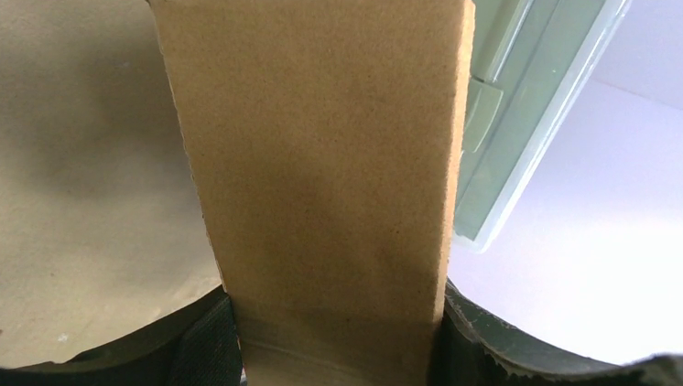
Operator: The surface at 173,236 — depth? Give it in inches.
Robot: I'd say 10.5 inches.
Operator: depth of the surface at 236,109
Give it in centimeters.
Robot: Close to 8.2 centimeters.
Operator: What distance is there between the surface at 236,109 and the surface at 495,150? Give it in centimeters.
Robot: Close to 50.0 centimeters.
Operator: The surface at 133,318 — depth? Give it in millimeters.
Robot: About 267 millimeters from the camera.
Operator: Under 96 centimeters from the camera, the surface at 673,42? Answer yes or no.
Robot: Yes.
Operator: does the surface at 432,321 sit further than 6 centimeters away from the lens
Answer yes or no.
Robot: Yes.
